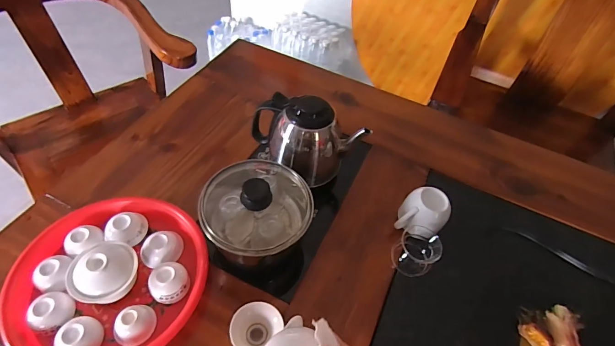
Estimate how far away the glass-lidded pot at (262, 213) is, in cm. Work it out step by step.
Endpoints: (197, 212), (314, 212)
True size ≈ 17.6 cm
Size in pixels = 314 - 197 = 117 px
Focal length ≈ 360 px
Distance = focal length · true size / size in pixels = 360 · 17.6 / 117 = 54.2 cm
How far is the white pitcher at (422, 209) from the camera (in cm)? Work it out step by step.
Endpoints: (433, 186), (412, 235)
True size ≈ 8.9 cm
Size in pixels = √((433 - 412)² + (235 - 186)²) = 53 px
Distance = focal length · true size / size in pixels = 360 · 8.9 / 53 = 60.5 cm
